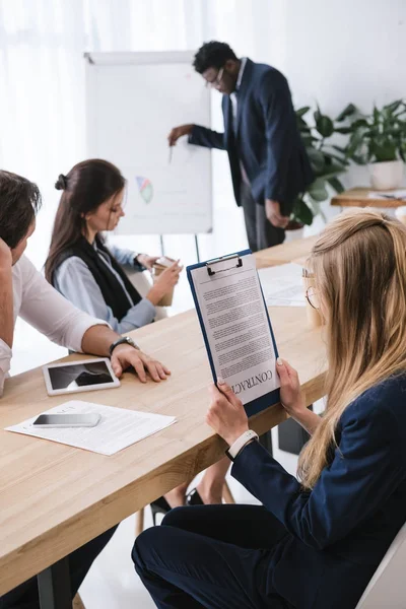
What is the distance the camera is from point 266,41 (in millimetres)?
4914

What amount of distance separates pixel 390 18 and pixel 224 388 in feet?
12.2

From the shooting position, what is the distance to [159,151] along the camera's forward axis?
3.87m

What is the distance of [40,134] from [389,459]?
3.45m

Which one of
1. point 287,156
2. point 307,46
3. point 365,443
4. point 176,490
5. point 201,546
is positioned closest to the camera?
point 365,443

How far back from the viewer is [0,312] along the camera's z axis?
1.67 metres

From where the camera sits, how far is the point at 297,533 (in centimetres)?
118

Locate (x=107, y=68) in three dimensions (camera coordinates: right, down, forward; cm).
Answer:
(-48, -117, 377)

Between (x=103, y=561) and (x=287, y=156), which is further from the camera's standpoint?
(x=287, y=156)

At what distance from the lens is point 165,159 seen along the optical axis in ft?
12.7

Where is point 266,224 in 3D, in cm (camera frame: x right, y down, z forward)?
(35, -44, 419)

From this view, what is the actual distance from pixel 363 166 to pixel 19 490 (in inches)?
155

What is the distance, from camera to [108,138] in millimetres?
3814

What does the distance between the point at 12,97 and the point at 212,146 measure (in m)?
1.08

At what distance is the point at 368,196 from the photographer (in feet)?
13.4

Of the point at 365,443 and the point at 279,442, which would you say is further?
the point at 279,442

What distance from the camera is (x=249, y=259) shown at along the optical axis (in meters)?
1.43

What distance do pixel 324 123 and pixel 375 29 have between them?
24.2 inches

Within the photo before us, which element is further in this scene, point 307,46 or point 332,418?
point 307,46

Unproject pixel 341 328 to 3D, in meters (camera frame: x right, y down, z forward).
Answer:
(0.22, 0.04, 1.20)

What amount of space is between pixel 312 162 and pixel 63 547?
368 cm

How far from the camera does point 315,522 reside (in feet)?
3.74

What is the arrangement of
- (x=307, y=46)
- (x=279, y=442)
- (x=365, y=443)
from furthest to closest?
(x=307, y=46)
(x=279, y=442)
(x=365, y=443)
